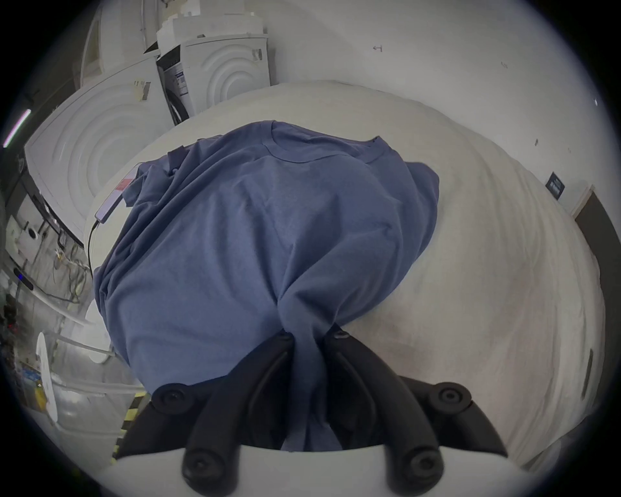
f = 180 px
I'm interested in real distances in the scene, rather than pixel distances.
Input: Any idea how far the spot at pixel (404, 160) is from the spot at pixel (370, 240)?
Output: 18.0 centimeters
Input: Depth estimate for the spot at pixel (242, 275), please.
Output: 13.4 centimeters
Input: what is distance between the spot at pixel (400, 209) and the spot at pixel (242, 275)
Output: 15.0 centimeters
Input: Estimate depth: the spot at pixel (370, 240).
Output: 13.1 centimeters
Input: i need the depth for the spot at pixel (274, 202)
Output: 16.4 centimeters
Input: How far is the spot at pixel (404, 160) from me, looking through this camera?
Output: 22.6 centimeters
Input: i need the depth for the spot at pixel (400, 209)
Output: 15.8 centimeters
